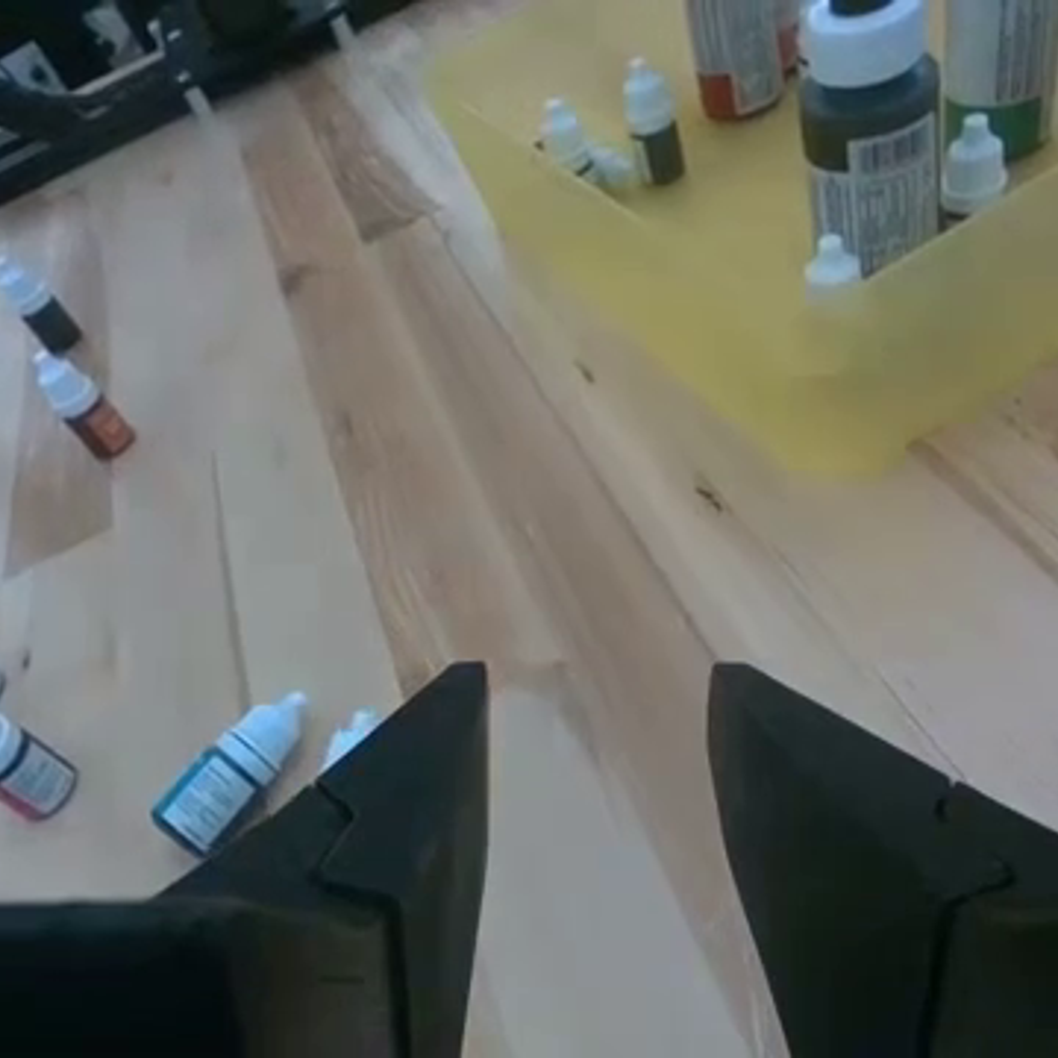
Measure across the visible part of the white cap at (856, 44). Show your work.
Physical size: about 3.1 cm
Edge pixels: (800, 44), (927, 44)
Apparent size = 927 - 800 = 127 px
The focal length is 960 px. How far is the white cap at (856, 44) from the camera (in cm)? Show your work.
Distance = focal length * physical size / apparent size = 960 * 3.1 / 127 = 23.4 cm
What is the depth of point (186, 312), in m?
0.456
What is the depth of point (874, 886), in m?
0.067
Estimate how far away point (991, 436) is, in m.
0.257
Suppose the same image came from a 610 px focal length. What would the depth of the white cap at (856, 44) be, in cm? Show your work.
Distance = focal length * physical size / apparent size = 610 * 3.1 / 127 = 14.9 cm
